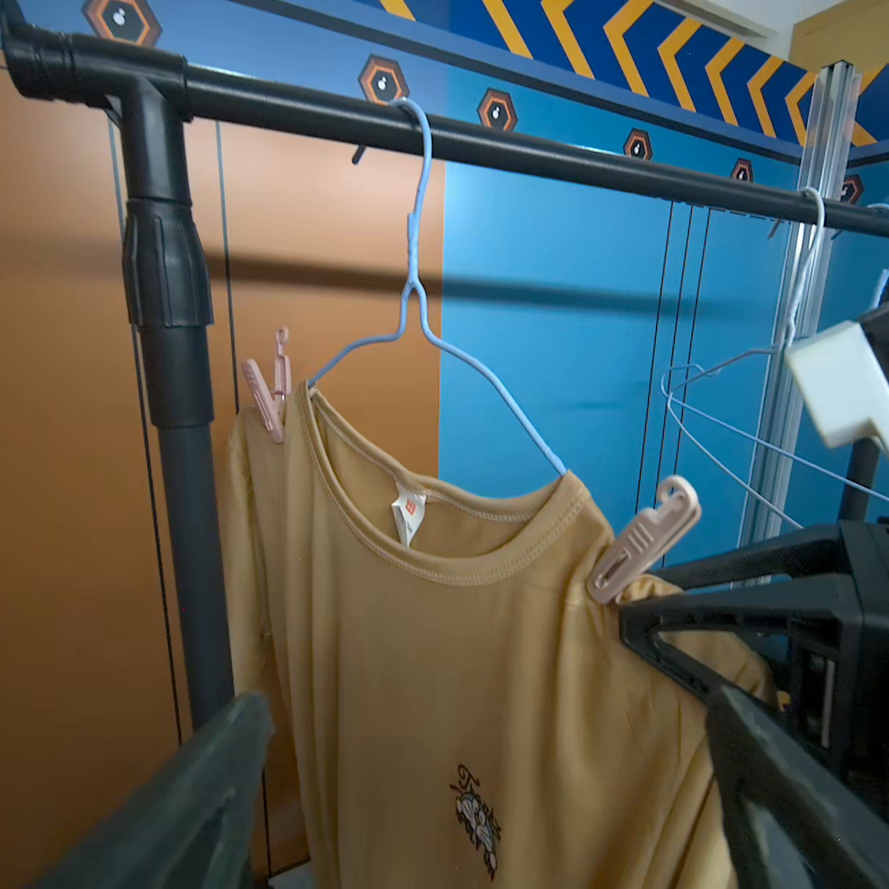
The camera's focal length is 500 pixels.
1. Sliding the pale clothespin at (267, 396) straight sideways out of the frame, which way is the longer trip, right or left?
Right
2. If the white clothespin at (662, 523) should be pushed away from the pale clothespin at (267, 396), do the fingers go on its left or right side in the camera image?
Left
3. Suppose the pale clothespin at (267, 396) and the white clothespin at (662, 523) were shifted, keeping their distances from the camera, so it looked straight through both. Which would be in front, the pale clothespin at (267, 396) or the white clothespin at (662, 523)?
The white clothespin
4. Suppose a fan blew on the white clothespin at (662, 523) from the side that faces away from the centre of the picture. Which way would it get pushed, right or left?
Left
